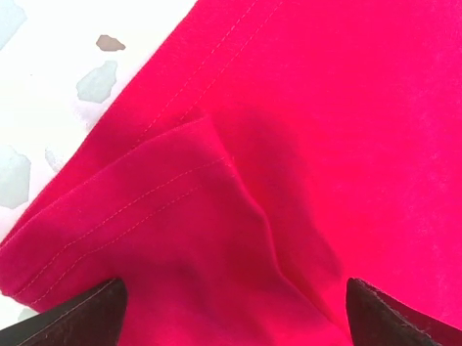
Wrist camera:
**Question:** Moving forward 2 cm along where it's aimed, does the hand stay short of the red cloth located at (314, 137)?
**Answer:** yes

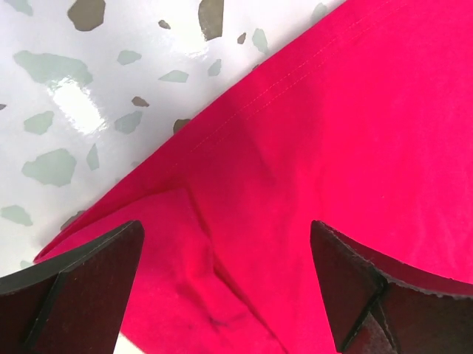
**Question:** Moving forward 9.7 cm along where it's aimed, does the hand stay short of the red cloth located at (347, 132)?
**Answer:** no

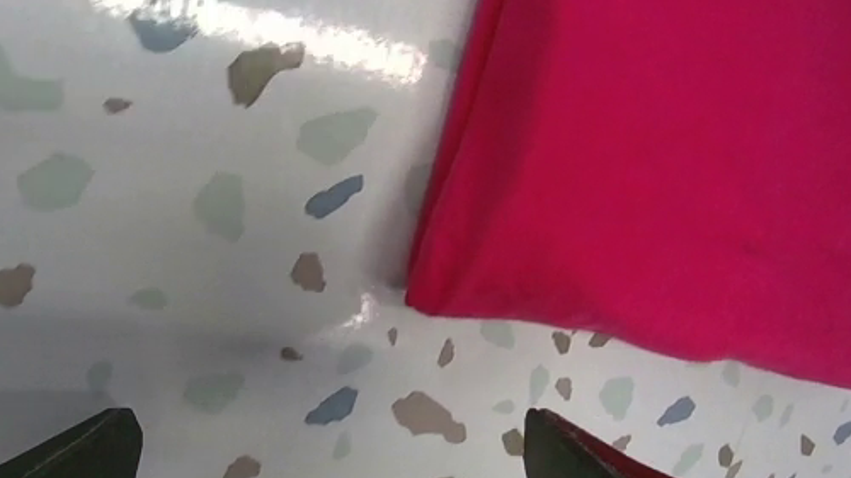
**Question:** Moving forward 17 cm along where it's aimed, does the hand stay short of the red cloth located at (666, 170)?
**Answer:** no

